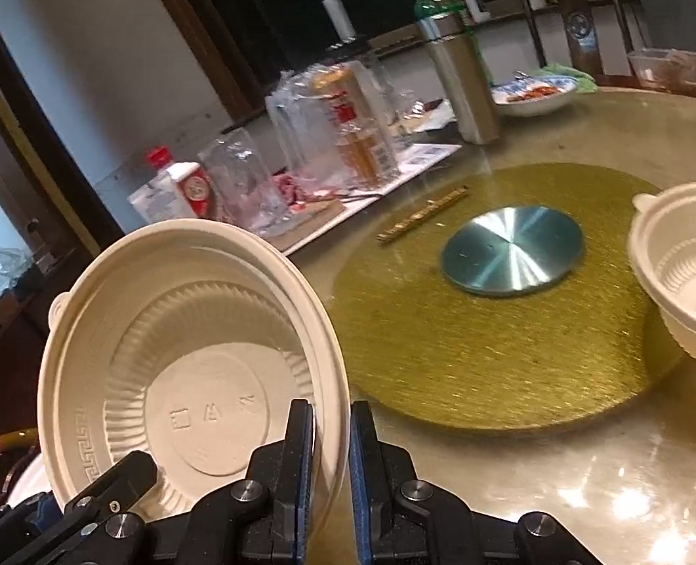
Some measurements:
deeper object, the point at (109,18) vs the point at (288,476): the point at (109,18)
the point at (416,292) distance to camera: 0.322 meters
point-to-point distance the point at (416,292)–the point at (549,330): 0.116 meters
